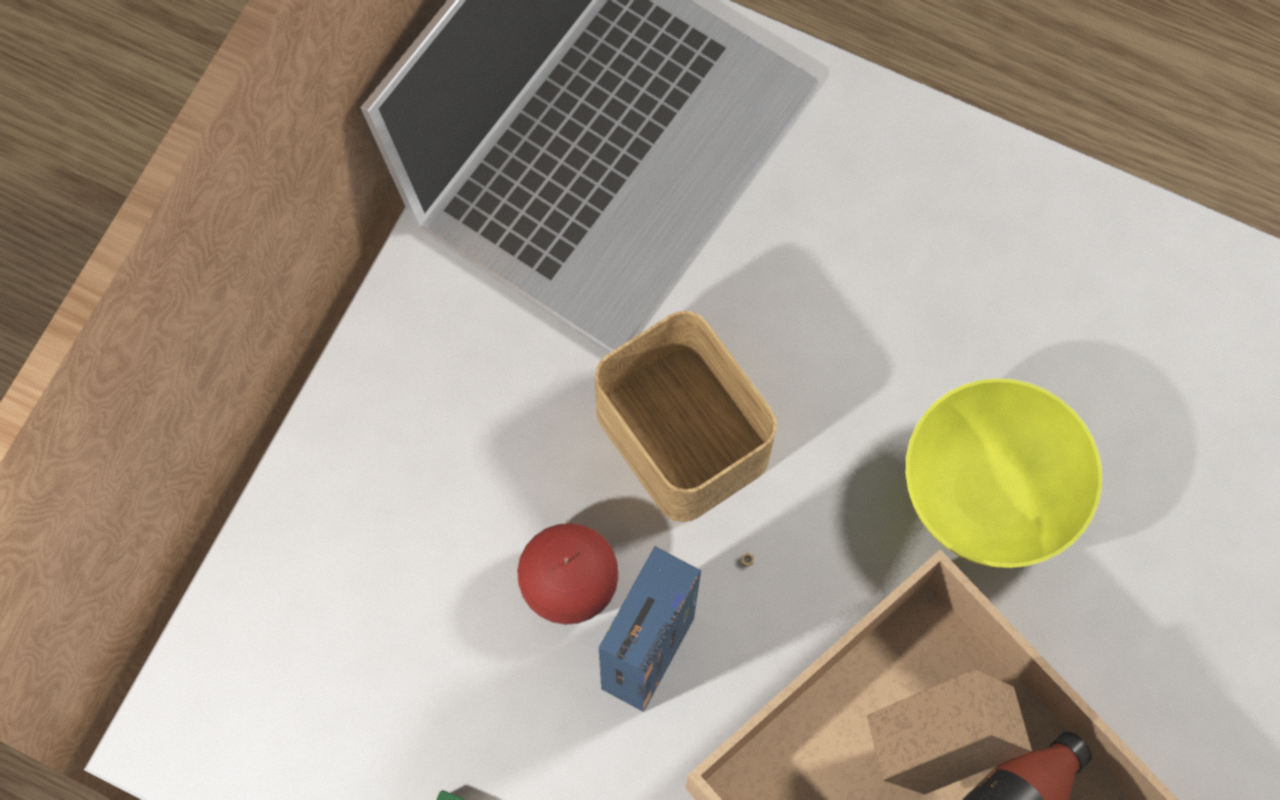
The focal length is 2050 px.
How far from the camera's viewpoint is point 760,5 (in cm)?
256.1

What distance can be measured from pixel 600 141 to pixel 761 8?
34.57 inches

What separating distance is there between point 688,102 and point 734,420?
0.29 metres

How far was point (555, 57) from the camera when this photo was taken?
1770 millimetres

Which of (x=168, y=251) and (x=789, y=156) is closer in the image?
(x=168, y=251)

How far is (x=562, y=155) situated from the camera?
1.74 meters

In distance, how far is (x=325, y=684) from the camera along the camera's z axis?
1.61 m

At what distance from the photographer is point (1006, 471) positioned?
1664 mm

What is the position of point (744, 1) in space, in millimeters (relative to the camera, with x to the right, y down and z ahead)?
(131, -499, 2562)

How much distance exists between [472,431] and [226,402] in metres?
0.20

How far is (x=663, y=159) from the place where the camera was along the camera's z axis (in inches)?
68.54

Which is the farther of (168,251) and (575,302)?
(575,302)

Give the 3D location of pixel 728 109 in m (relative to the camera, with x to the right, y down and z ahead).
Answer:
(0.076, -0.249, 1.756)

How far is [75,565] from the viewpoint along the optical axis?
56.71 inches

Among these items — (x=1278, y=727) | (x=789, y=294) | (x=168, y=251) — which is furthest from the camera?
(x=789, y=294)

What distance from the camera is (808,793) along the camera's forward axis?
5.194 feet

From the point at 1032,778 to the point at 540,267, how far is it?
0.58m
